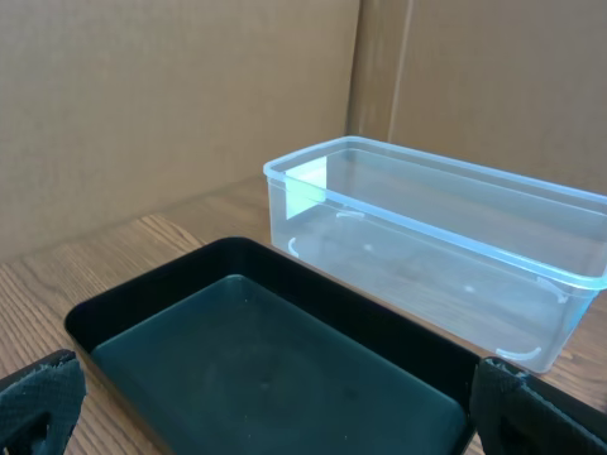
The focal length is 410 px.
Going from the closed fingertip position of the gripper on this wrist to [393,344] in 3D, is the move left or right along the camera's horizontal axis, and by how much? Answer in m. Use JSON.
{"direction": "right", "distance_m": 0.077}

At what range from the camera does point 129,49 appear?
1.470ft

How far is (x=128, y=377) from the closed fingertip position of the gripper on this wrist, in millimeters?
259

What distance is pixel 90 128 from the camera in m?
0.448

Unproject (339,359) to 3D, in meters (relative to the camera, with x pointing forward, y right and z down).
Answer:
(0.333, 0.028, 0.107)

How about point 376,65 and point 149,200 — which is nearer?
point 149,200

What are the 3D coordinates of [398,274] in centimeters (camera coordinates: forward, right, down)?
(37.6, 8.5, 4.3)

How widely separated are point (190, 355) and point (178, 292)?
0.240 feet

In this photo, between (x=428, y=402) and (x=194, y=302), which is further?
(x=194, y=302)

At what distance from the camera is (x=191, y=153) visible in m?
0.562

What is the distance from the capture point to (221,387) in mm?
303

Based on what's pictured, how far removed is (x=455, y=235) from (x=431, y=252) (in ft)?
0.085

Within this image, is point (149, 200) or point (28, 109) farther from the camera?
point (149, 200)

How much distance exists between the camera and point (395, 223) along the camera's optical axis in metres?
0.348

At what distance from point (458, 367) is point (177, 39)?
0.458 meters

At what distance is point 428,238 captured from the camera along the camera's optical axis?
0.338 m

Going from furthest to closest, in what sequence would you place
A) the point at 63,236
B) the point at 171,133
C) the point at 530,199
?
the point at 171,133 > the point at 63,236 > the point at 530,199

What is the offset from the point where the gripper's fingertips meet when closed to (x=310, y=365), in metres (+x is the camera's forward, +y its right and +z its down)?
(0.231, 0.012, 0.076)

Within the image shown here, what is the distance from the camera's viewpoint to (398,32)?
68.1 cm

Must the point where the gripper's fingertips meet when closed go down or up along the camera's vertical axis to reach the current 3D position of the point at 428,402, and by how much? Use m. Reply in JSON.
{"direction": "down", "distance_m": 0.093}

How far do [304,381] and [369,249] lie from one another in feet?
0.442

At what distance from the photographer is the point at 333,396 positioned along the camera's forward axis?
30.2 cm

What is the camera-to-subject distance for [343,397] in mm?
301

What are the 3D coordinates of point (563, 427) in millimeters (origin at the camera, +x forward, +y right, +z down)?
(70, 43, 33)

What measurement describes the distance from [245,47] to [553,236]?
443 millimetres

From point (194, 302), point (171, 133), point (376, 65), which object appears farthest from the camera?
point (376, 65)

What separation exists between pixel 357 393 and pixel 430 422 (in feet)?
0.173
